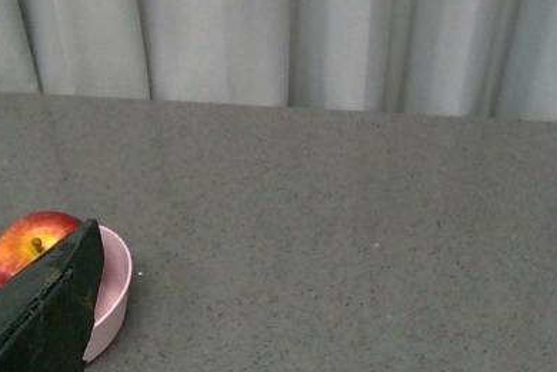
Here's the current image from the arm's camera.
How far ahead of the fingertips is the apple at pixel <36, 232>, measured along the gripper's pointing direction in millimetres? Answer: 208 mm.
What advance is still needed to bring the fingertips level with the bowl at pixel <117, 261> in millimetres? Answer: 227 mm.
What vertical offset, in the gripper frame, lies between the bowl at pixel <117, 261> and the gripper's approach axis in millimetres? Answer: 235 mm down.
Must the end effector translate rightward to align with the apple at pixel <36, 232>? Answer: No.
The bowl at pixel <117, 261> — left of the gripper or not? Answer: Yes.
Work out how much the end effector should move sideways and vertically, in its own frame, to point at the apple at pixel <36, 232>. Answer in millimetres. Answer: 170 mm left, 191 mm down.
